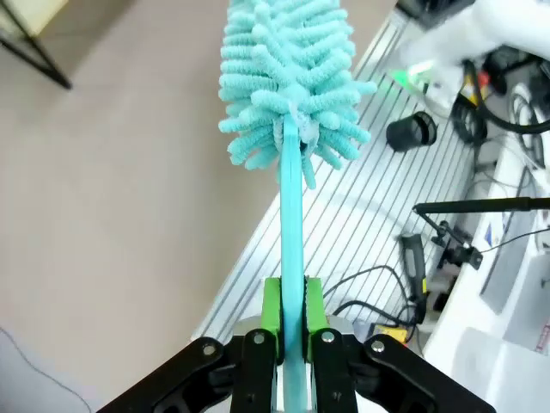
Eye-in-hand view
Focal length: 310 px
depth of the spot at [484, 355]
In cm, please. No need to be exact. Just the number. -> 64
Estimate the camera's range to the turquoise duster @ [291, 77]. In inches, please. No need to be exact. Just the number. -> 5
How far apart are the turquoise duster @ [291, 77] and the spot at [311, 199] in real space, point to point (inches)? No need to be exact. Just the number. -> 22
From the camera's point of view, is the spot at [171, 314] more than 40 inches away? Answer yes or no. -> No
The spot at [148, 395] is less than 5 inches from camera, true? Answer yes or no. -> Yes
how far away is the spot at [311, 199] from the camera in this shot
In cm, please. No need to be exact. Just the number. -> 66
